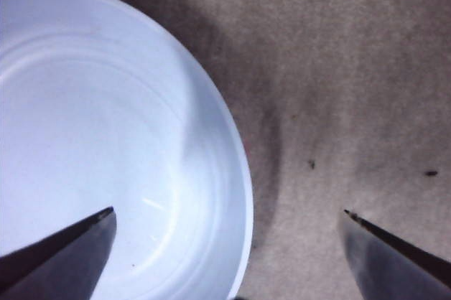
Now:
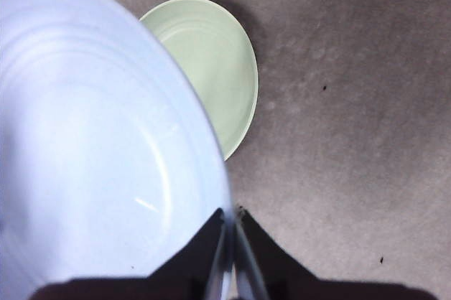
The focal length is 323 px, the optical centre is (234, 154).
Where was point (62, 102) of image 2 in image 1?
out of view
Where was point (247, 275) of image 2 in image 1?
on the gripper
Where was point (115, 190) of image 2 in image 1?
out of view
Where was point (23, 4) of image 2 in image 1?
out of view
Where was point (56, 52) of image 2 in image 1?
out of view
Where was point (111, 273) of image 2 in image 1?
out of view
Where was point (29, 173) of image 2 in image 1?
out of view
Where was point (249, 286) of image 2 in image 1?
on the gripper
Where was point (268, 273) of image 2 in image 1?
on the gripper
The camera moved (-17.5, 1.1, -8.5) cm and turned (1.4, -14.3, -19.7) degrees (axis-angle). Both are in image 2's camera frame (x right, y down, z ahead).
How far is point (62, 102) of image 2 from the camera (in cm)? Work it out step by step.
Same point in image 1: out of view, so can't triangulate
Estimated depth ~ 17.9 cm
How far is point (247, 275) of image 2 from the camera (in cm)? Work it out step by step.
Same point in image 1: it moves with the camera, so can't triangulate
Estimated depth ~ 9.6 cm
